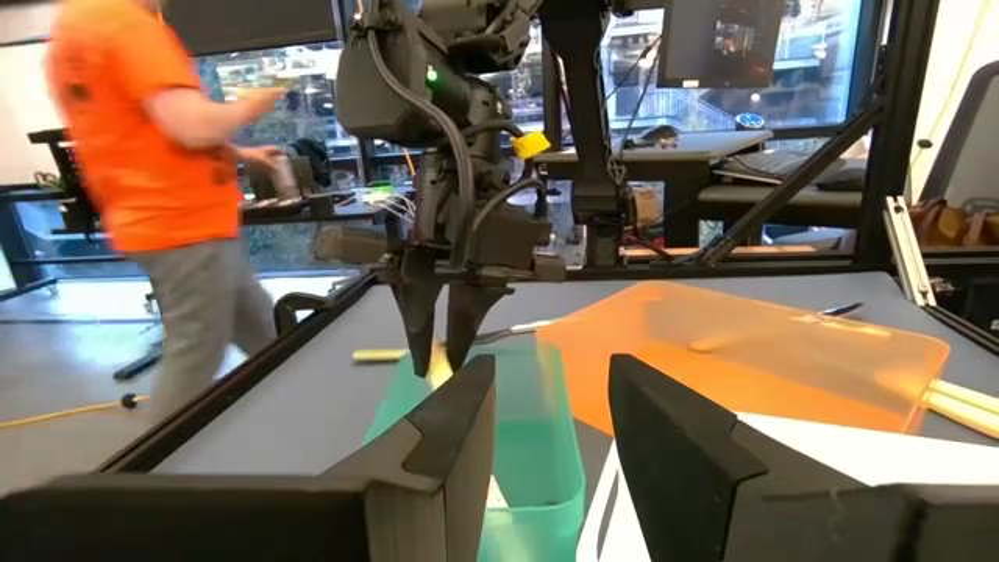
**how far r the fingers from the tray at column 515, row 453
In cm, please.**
28.7 cm

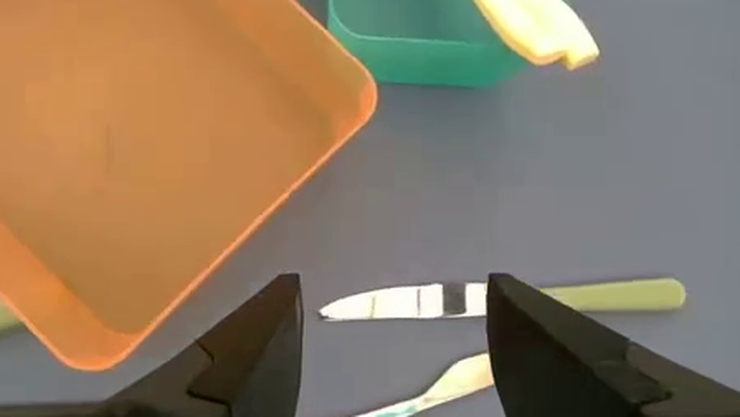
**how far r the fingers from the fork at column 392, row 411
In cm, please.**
20.9 cm

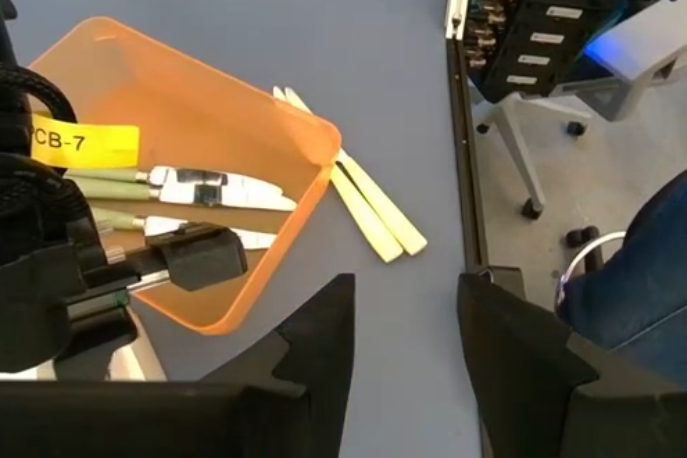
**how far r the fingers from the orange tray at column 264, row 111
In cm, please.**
30.8 cm

